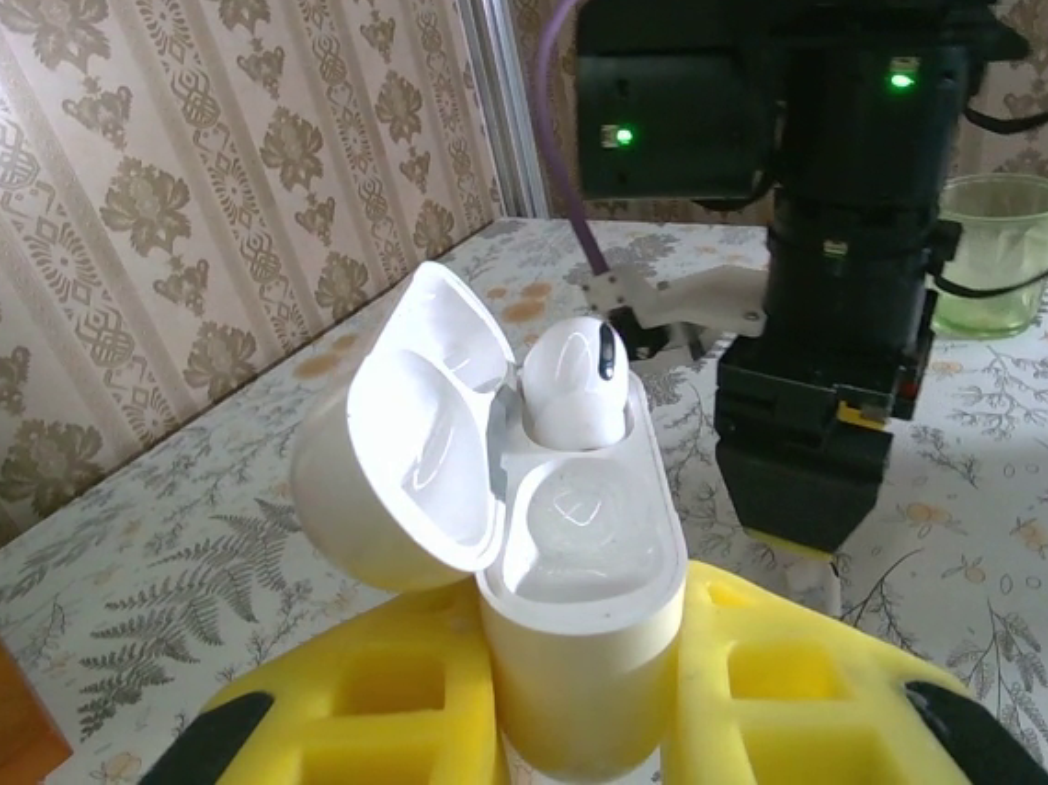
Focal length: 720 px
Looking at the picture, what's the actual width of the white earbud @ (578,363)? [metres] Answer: Something like 0.013 m.
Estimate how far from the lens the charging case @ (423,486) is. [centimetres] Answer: Its depth is about 7.2 cm.
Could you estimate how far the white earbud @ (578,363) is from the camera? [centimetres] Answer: 9.0 cm from the camera.
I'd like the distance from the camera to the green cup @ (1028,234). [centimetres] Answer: Estimated at 42.9 cm.
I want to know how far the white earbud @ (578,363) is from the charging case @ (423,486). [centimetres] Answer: About 2.6 cm apart.
